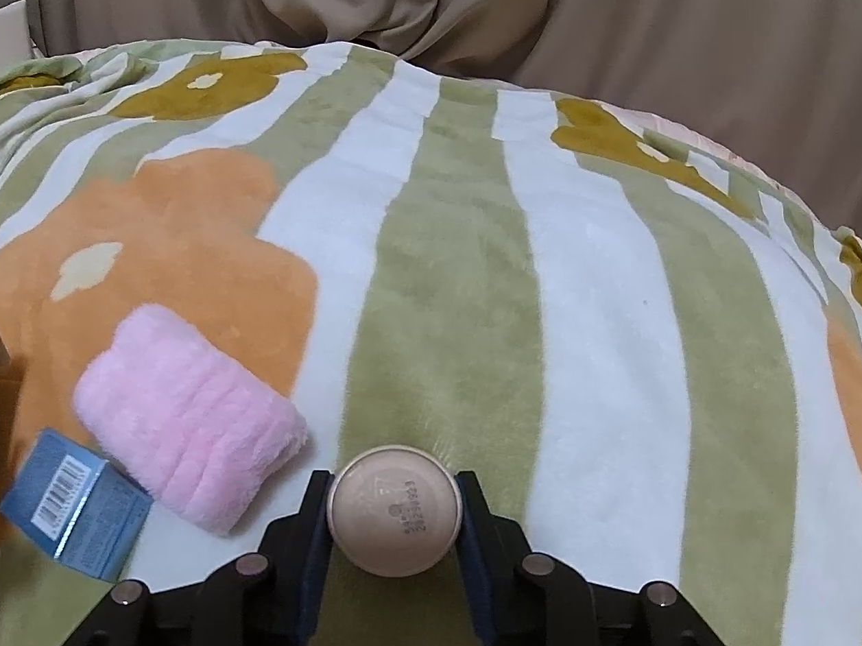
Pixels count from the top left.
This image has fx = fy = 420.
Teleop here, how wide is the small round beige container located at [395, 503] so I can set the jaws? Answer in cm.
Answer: 3.4 cm
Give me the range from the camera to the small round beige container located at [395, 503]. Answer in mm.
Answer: 102 mm
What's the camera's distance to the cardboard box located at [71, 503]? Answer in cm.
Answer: 9.7 cm
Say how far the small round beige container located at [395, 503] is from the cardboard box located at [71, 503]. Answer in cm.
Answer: 9.9 cm
